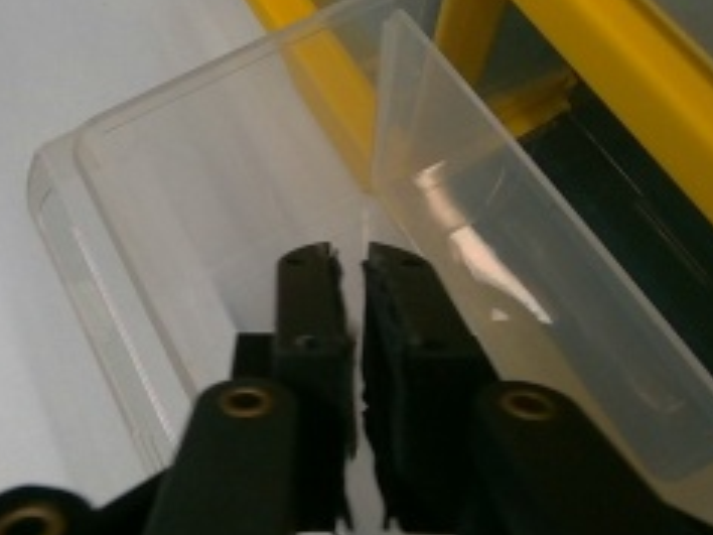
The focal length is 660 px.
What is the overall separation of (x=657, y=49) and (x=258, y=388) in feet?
0.262

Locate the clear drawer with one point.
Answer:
(143, 188)

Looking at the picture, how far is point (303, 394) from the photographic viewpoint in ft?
0.246

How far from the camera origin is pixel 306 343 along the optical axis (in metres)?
0.077

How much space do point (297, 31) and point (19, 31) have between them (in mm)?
183

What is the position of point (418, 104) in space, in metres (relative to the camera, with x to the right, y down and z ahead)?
(0.013, -0.035, 0.143)

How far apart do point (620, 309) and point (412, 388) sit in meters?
0.057

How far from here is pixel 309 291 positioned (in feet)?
0.291

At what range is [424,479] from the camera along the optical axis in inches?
3.04

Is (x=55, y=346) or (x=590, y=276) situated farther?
(x=55, y=346)

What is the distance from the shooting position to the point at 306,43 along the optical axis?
0.406ft

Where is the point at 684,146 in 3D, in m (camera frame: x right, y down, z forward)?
(0.048, -0.018, 0.103)

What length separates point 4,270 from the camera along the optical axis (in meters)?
0.209

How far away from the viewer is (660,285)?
19.5cm

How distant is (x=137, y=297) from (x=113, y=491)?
0.109m

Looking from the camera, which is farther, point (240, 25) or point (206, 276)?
point (240, 25)

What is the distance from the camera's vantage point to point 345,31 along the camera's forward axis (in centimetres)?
12.9
